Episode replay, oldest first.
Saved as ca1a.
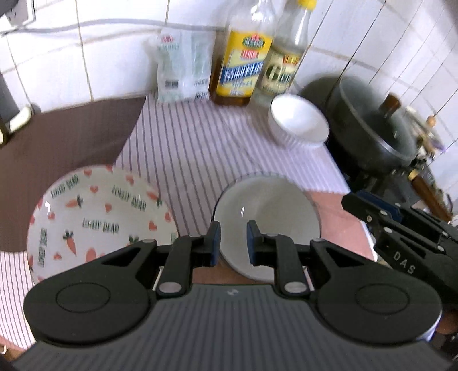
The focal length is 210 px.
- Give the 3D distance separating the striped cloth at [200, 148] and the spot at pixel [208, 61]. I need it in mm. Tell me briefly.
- Just about 160 mm.
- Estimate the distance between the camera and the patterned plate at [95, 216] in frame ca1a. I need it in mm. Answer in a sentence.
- The depth is 225 mm.
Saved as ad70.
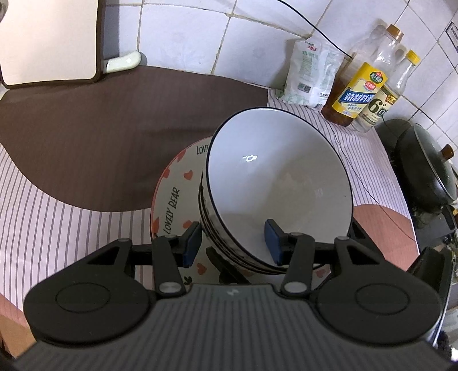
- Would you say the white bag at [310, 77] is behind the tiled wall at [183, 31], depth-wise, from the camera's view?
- yes
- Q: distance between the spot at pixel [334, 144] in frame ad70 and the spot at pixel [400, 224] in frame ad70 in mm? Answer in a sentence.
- That's roughly 220 mm.
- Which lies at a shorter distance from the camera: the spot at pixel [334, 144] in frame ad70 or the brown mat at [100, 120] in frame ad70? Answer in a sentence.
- That's the brown mat at [100, 120] in frame ad70.
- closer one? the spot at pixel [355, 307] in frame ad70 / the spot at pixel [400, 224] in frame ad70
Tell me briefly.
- Going with the spot at pixel [355, 307] in frame ad70.
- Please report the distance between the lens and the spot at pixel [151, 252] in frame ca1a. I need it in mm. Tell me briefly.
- Looks like 82 mm.
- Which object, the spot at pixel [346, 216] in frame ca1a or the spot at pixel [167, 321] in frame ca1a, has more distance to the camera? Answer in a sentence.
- The farther one is the spot at pixel [346, 216] in frame ca1a.
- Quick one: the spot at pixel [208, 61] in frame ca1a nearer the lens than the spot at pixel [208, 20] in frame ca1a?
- no
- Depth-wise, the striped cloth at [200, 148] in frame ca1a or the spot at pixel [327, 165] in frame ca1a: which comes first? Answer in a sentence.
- The nearer one is the striped cloth at [200, 148] in frame ca1a.
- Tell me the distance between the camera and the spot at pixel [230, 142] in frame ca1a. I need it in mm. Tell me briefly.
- 361 mm, roughly.
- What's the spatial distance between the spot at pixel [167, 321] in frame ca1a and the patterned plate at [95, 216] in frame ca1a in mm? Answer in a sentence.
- It's about 240 mm.
